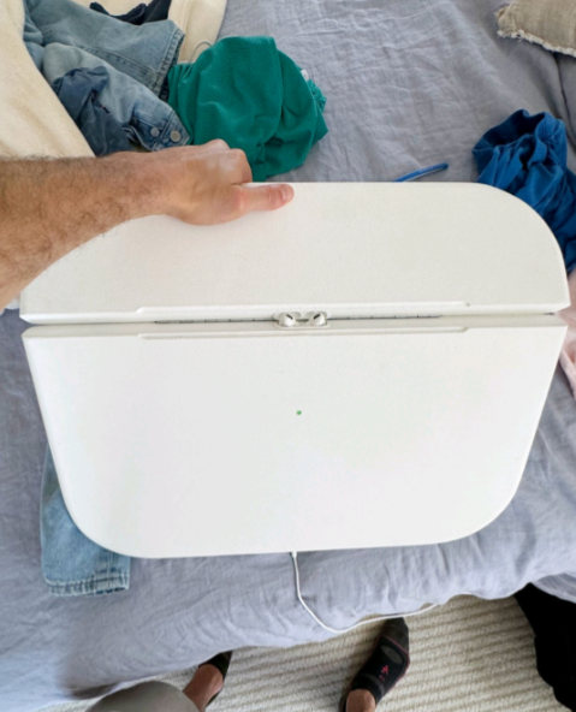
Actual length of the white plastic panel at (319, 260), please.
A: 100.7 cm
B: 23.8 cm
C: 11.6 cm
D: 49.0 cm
D: 49.0 cm
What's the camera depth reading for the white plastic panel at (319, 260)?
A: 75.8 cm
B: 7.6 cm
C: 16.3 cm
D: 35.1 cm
A: 75.8 cm
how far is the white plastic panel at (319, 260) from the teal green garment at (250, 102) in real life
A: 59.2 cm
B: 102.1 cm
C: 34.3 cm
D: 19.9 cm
C: 34.3 cm
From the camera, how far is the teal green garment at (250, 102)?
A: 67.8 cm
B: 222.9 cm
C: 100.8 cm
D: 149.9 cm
C: 100.8 cm
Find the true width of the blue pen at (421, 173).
1.1 cm
